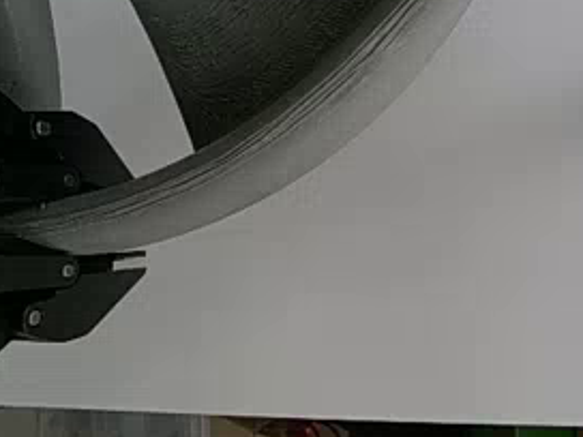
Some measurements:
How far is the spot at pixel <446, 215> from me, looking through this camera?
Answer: 38.0 cm
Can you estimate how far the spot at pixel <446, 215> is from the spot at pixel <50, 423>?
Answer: 75.5 cm
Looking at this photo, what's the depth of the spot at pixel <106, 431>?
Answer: 76.1 cm
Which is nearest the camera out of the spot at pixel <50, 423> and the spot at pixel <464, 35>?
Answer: the spot at pixel <464, 35>
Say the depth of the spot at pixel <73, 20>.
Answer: 51.5 cm
